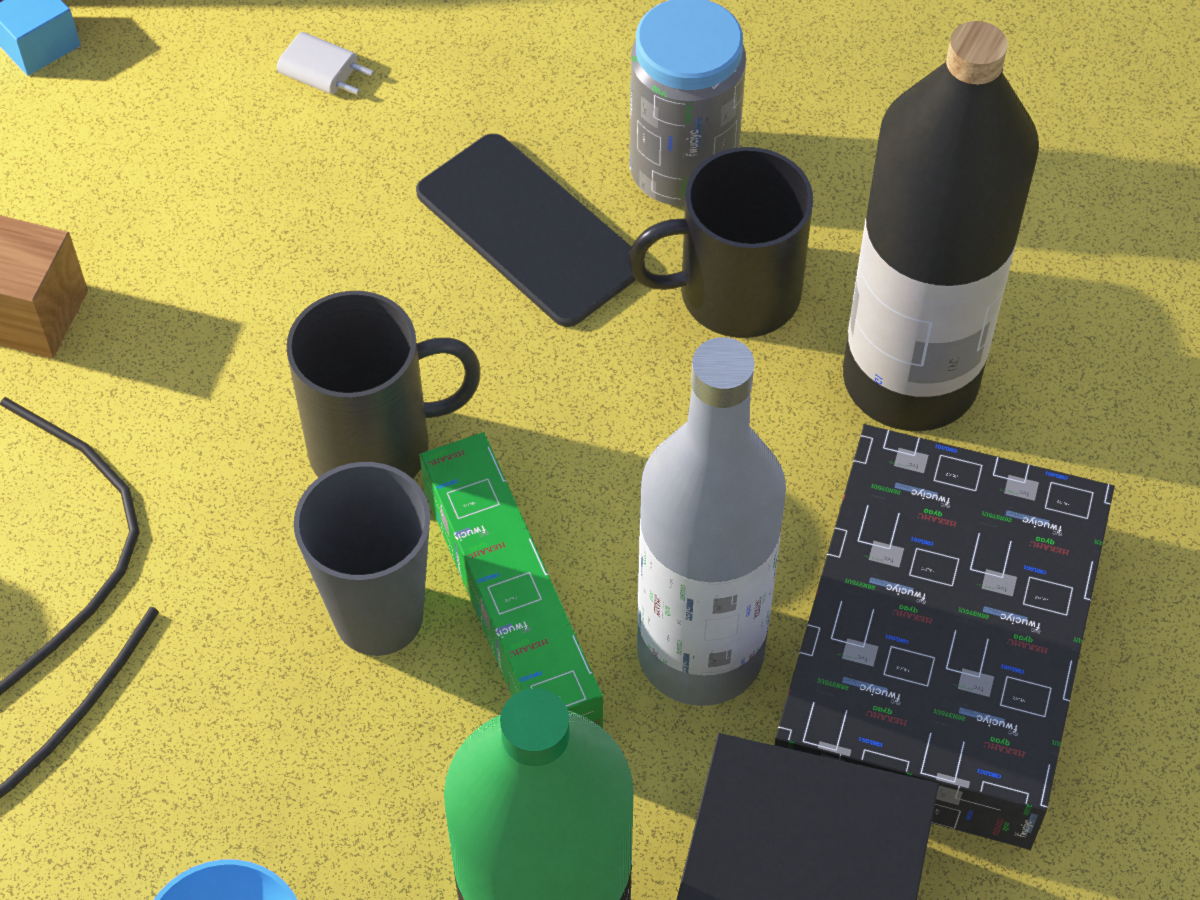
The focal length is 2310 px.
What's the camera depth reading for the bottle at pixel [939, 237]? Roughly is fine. Its depth is about 128 centimeters.
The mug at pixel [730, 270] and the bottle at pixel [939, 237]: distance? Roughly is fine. Somewhere around 18 centimeters.
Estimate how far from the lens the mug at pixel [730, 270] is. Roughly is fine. I'd estimate 143 centimeters.
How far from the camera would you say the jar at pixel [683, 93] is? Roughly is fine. Close to 144 centimeters.
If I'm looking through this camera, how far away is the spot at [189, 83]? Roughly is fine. Looks like 160 centimeters.
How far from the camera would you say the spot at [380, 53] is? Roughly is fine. It's about 162 centimeters away.
